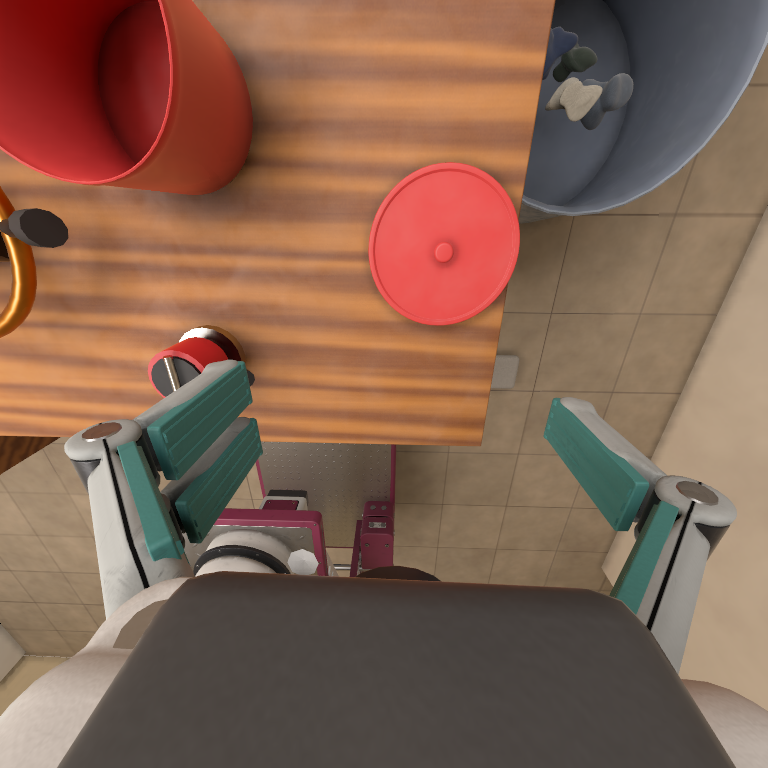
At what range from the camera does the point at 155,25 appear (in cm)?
26.5

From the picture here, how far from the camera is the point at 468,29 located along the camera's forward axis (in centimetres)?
26.2

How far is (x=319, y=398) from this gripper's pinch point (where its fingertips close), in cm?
29.8

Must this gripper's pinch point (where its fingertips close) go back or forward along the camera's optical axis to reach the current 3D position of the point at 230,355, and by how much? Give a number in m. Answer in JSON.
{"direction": "forward", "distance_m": 0.249}

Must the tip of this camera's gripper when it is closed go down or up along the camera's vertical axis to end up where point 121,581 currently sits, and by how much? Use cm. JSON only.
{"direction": "down", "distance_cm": 1.9}

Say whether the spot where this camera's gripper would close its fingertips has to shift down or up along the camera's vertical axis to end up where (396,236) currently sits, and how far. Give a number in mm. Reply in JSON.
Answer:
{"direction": "up", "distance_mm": 162}

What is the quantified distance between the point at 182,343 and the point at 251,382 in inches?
3.28

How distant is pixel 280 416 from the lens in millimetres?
430

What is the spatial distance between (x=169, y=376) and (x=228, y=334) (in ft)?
0.277

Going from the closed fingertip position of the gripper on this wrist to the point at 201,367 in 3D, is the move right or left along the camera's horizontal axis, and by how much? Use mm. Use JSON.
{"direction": "left", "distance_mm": 191}

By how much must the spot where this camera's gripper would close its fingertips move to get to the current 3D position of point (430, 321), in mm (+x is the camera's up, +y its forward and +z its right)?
(82, 227, 46)

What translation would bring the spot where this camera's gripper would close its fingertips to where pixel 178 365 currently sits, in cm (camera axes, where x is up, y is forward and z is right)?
(3.0, 18.6, -21.1)

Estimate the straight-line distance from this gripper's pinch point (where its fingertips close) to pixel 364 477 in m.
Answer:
1.148

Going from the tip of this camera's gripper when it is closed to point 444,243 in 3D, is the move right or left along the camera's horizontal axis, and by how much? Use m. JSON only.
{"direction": "right", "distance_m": 0.054}

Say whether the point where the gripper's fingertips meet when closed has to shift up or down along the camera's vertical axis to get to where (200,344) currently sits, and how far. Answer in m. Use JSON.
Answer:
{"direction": "up", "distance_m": 0.054}

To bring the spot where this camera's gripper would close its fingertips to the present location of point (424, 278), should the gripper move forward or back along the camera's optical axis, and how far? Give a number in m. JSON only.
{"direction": "forward", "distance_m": 0.209}

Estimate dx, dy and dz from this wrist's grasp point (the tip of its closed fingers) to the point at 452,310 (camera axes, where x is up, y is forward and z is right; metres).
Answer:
(0.094, 0.223, 0.070)

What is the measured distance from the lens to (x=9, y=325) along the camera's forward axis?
31.6 centimetres

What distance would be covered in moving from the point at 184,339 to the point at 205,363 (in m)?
0.076

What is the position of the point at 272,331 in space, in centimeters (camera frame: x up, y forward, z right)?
(6.2, 37.9, -13.3)
